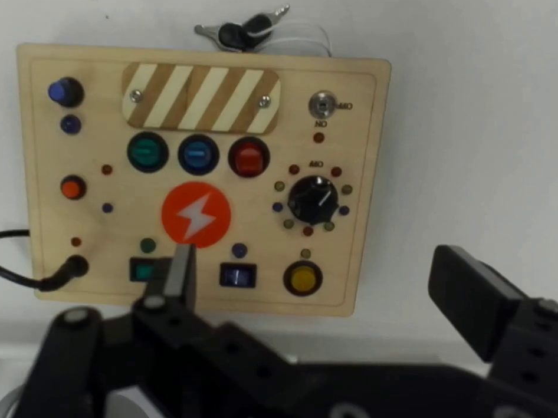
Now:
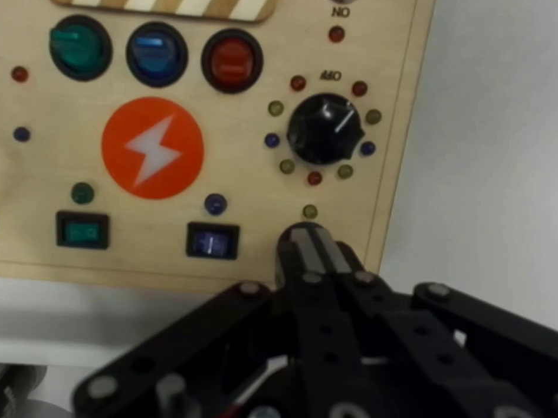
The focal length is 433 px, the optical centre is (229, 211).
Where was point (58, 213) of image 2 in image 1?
[131, 258]
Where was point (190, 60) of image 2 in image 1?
[220, 157]
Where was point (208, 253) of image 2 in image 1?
[235, 283]
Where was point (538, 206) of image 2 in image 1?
[475, 241]
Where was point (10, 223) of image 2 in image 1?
[98, 266]
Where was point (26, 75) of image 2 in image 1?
[111, 170]
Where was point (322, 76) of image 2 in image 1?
[310, 164]
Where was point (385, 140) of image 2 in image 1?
[356, 205]
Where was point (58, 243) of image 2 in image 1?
[131, 279]
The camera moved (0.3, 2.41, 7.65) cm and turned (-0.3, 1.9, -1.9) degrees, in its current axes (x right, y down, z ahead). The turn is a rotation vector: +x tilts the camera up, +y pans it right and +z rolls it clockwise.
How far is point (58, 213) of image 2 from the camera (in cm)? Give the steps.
Match in image 1: (131, 258)
Lens distortion: small
Without the rotation = (131, 258) rotated by (0.3, -1.9, 1.9) degrees = (114, 253)
Shift in x = 114 - 58 = 56 px
Pixels from centre = 114 - 229 = -115 px
Depth = (focal length * move right - pixels from centre * move ahead) / shift = (433 * 0.3 - (-115) * 7.65) / 56 = (129.9 - (-879.75)) / 56 = 1009.65 / 56 = 18.0 cm
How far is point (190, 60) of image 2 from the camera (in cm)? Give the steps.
Match in image 1: (220, 157)
Lens distortion: small
Without the rotation = (220, 157) rotated by (0.3, -1.9, 1.9) degrees = (207, 154)
Shift in y = 154 - 60 = 94 px
Pixels from centre = 154 - 211 = -57 px
Depth = (focal length * move down - pixels from centre * move ahead) / shift = (433 * 2.41 - (-57) * 7.65) / 94 = (1043.53 - (-436.05)) / 94 = 1479.58 / 94 = 15.7 cm
